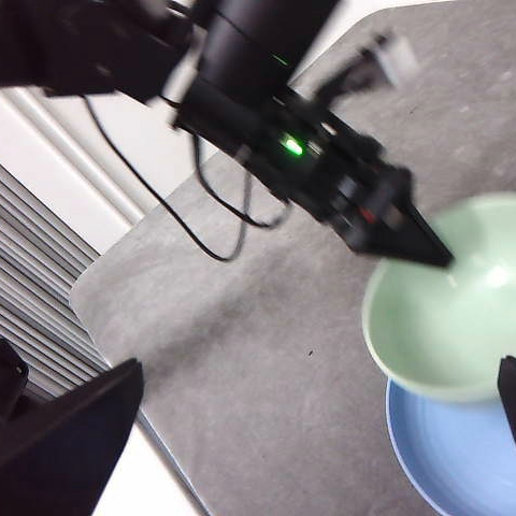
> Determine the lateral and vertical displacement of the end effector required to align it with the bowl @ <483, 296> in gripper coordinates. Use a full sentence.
The in-plane displacement from the gripper axis to the bowl @ <483, 296> amounts to 4.2 in right and 2.7 in down.
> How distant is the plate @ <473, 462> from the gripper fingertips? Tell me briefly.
Straight-line range from the fingertips to the plate @ <473, 462>: 9.8 in.
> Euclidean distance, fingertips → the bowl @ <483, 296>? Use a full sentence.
The bowl @ <483, 296> is located 8.9 in from the end effector's fingertips.
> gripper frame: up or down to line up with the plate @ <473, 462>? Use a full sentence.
For pointing at the plate @ <473, 462>, the required vertical shift in the end effector's frame is down.
